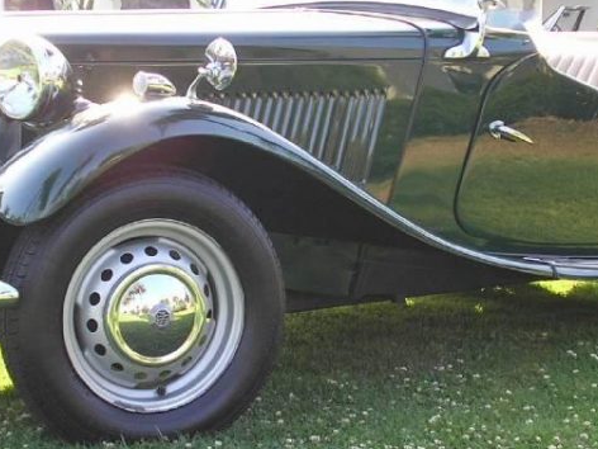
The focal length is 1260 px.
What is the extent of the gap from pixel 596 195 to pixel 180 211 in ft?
7.24

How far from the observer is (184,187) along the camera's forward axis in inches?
150

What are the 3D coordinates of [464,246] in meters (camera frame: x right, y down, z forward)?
(0.64, 0.09, 4.86)

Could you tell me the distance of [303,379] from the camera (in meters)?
4.71

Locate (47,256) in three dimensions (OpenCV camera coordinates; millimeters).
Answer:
(-721, 93, 3596)

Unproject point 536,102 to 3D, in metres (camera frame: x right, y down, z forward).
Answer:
(0.95, -0.49, 5.07)

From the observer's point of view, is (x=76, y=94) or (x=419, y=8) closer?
(x=76, y=94)

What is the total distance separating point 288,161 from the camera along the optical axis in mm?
3934

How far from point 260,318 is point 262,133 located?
0.57 meters

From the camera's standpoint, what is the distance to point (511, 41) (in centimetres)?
499

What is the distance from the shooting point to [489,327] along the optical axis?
562 centimetres

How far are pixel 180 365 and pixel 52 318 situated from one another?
1.55 feet

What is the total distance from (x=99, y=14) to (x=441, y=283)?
1594 millimetres

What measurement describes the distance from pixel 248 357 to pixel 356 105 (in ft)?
4.05

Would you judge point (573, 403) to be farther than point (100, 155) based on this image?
Yes

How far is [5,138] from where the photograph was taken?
4.07 meters

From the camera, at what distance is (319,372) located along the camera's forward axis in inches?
191

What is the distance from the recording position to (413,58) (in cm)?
477

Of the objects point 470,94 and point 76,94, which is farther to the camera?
point 470,94

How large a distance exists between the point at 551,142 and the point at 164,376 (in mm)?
2056

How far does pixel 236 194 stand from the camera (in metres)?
4.24
